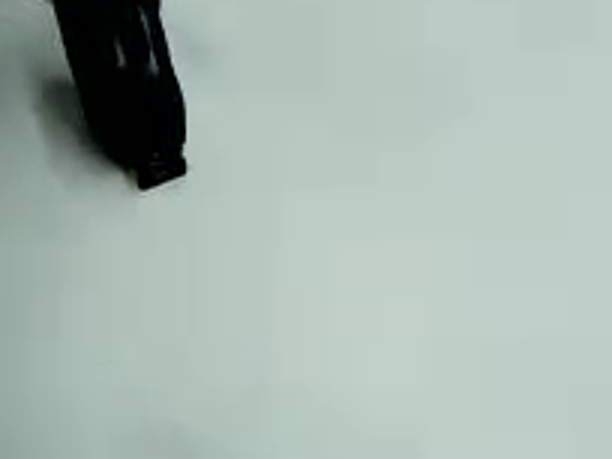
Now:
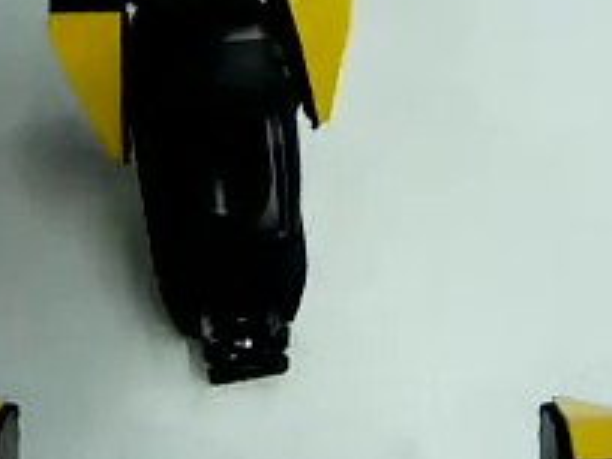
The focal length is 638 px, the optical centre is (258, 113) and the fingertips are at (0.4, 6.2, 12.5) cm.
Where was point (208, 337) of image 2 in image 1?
[136, 161]
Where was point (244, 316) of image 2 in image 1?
[152, 141]
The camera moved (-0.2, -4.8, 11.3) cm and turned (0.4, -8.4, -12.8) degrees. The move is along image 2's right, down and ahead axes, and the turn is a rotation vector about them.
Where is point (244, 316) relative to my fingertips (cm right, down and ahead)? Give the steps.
In image 1: (152, 141)
Lens distortion: small
Corrected for the turn = (152, 141) rotated by (-0.4, 8.4, 12.8) degrees = (242, 131)
Shift in y = 131 - 316 = -185 px
Pixels from centre = 131 - 113 = 18 px
Depth = (focal length * move down - pixels from centre * move ahead) / shift = (638 * (-4.8) - 18 * 11.3) / (-185) = (-3062.4 - 203.4) / (-185) = -3265.8 / (-185) = 17.7 cm
Right of the camera ~ -0.4 cm
Down from the camera ~ 5.8 cm
Offset = (right, down, depth) - fingertips = (-0.4, 5.8, 17.7) - (0.4, 6.2, 12.5) = (-0.8, -0.4, 5.2) cm
If I closed now, would that point be between the fingertips? no
